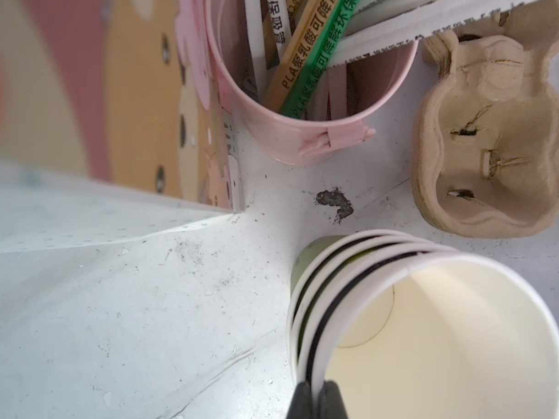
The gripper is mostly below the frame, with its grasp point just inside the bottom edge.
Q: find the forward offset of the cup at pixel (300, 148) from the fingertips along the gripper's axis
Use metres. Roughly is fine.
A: 0.11m in the pointing direction.
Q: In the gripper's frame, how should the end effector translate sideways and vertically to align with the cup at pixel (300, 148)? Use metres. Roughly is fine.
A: You'd move 0.01m to the left and 0.05m up.
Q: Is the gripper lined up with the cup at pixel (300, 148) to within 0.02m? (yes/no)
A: No.
